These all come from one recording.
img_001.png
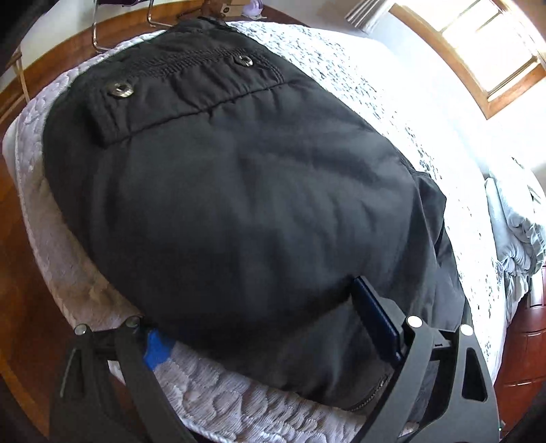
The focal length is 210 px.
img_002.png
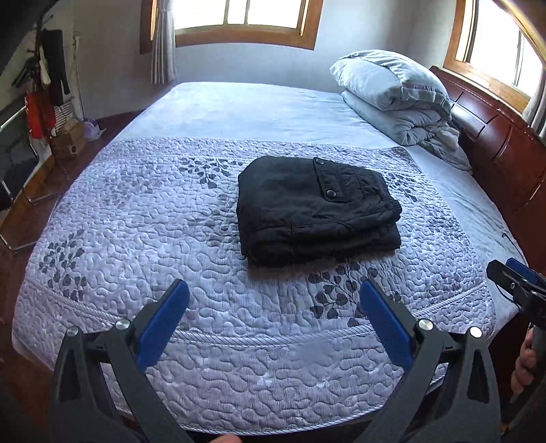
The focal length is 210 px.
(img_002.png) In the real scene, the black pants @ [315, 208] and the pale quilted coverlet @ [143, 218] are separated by 35.3 cm, point to point.
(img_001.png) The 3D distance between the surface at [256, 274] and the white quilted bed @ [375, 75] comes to 69.8 cm.
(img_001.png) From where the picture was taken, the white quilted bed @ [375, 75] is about 47.4 cm away.
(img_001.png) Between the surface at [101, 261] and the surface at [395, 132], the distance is 45.4 cm.
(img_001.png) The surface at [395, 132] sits 33.2 cm from the camera.
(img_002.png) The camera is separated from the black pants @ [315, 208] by 36.0 cm.
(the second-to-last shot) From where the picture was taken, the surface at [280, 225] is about 9.6 cm away.
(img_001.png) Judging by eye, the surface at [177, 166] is 8.4 cm from the camera.
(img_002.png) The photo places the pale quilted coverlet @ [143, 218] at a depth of 38.7 cm.
